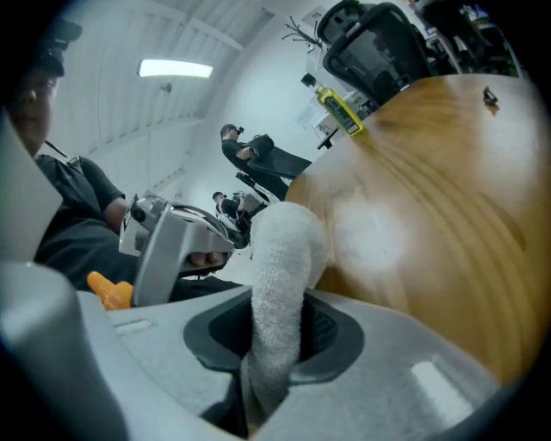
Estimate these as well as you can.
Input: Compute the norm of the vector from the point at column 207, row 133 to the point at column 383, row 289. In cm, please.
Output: They're about 351.6 cm apart.
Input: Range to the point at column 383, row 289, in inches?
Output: Approximately 3.5 in.
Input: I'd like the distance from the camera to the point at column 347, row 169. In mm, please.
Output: Somewhere near 238 mm.
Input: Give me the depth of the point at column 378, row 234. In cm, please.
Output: The camera is 12.4 cm from the point at column 378, row 234.
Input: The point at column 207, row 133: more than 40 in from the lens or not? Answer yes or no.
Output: yes
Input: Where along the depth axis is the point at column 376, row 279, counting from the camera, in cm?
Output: 9.9 cm, roughly.
